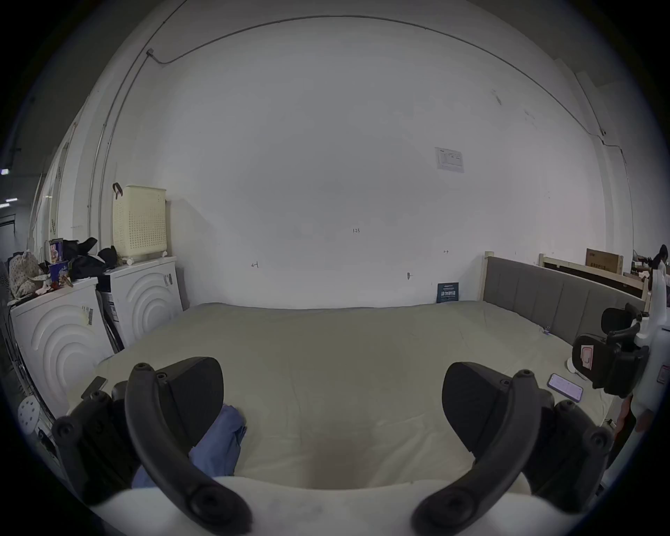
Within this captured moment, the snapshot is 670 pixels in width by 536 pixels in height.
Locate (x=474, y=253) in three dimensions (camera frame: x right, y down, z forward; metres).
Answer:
(0.985, -0.106, 1.176)

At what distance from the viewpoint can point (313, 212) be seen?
114.7cm

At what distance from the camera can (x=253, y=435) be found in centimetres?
32.8

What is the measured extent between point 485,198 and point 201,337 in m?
1.937

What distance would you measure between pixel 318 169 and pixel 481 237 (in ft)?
3.964

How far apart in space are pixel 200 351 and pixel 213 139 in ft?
4.531

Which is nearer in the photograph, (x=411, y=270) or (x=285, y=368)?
(x=285, y=368)

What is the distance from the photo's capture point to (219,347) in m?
0.687

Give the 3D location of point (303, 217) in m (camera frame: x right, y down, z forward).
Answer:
(-0.194, -0.308, 1.152)

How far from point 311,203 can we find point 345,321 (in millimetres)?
704

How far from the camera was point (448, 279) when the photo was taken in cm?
121.1

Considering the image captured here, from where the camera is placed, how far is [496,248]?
116.7cm

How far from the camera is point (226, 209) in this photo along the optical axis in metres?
1.140

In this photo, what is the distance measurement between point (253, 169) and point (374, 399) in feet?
4.408

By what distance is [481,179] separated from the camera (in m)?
1.082

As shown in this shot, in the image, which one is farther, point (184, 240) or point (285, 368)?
point (184, 240)

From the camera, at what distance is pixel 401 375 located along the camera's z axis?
557mm

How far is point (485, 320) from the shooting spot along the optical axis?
82.9 centimetres

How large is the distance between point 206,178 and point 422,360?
1.620 m

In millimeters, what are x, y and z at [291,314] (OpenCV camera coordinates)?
(-249, 260, 1096)
